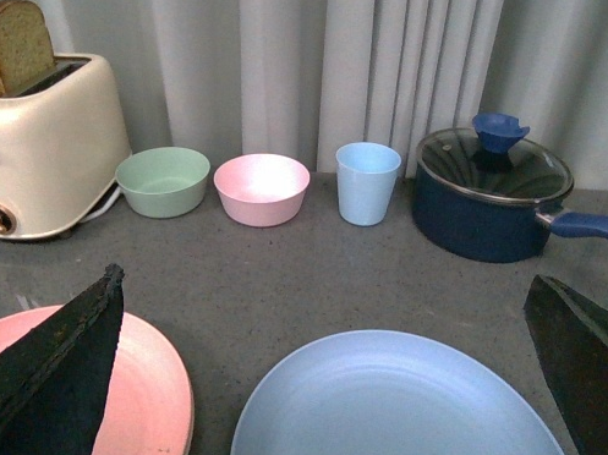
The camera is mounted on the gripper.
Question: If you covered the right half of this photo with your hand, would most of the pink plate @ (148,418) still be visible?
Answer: yes

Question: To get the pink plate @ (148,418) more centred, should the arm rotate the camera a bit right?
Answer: no

